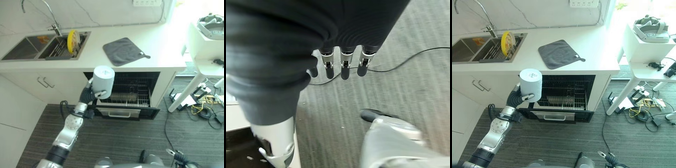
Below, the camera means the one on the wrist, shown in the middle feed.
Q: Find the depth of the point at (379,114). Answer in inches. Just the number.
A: 22.5
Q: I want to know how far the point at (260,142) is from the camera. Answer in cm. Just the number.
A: 7.2
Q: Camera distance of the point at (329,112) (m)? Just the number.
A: 0.690
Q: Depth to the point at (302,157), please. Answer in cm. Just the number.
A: 75.0
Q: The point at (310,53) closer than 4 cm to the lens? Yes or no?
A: no
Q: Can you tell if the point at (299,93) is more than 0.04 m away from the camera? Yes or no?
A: yes
